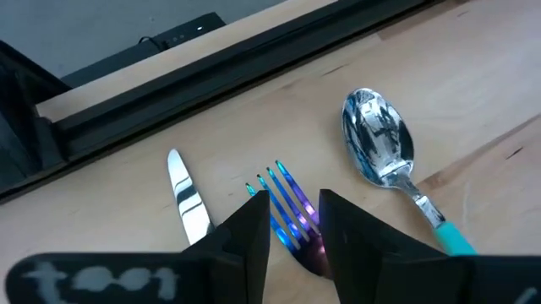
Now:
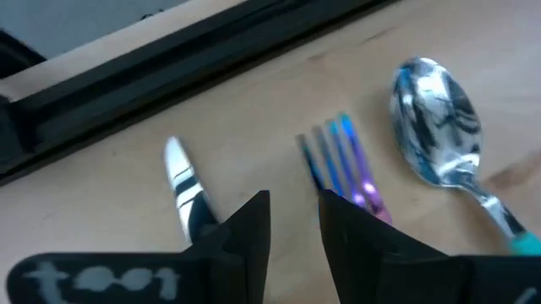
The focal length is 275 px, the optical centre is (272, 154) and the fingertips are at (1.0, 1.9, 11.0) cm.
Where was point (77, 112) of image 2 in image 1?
[101, 130]
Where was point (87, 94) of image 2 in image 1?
[111, 115]
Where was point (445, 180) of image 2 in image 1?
[386, 182]
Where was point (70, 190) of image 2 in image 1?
[90, 192]
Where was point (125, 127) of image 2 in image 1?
[136, 142]
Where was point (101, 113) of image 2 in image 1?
[120, 131]
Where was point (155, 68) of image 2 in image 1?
[165, 96]
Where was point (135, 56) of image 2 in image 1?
[151, 85]
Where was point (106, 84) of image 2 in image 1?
[126, 108]
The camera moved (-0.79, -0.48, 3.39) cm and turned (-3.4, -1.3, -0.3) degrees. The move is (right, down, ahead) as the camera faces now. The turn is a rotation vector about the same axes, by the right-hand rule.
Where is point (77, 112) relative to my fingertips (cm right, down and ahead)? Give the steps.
Same point in image 1: (101, 130)
Lens distortion: small
Without the rotation = (101, 130) rotated by (3.4, 1.3, 0.3) degrees = (109, 113)
Disparity in x = 109 − 77 = 32 px
Pixels from centre = 109 − 272 = -163 px
Depth = (focal length × move right − pixels from centre × move ahead) / disparity = (275 × (-0.79) − (-163) × 3.39) / 32 = (-217.25 − (-552.57)) / 32 = 335.32 / 32 = 10.5 cm
Right of the camera ≈ -7.6 cm
Down from the camera ≈ -1.6 cm
From the fingertips = (right, down, depth) − fingertips = (-7.6, -1.6, 10.5) − (1.0, 1.9, 11.0) = (-8.6, -3.5, -0.5) cm
Between the fingers? no
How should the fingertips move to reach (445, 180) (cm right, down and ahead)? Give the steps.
Same point in image 1: (386, 182)
Lens distortion: small
Without the rotation = (386, 182) rotated by (3.4, 1.3, 0.3) degrees = (393, 166)
Disparity in x = 393 − 445 = -52 px
Pixels from centre = 393 − 272 = 121 px
Depth = (focal length × move right − pixels from centre × move ahead) / disparity = (275 × (-0.79) − 121 × 3.39) / (-52) = (-217.25 − 410.19) / (-52) = -627.44 / (-52) = 12.1 cm
Right of the camera = (x − centre x) × depth / focal length = (445 − 272) × 12.1 / 275 = 7.6 cm
Down from the camera = (y − centre y) × depth / focal length = (180 − 154) × 12.1 / 275 = 1.1 cm
From the fingertips = (right, down, depth) − fingertips = (7.6, 1.1, 12.1) − (1.0, 1.9, 11.0) = (6.6, -0.8, 1.1) cm
Between the fingers? no
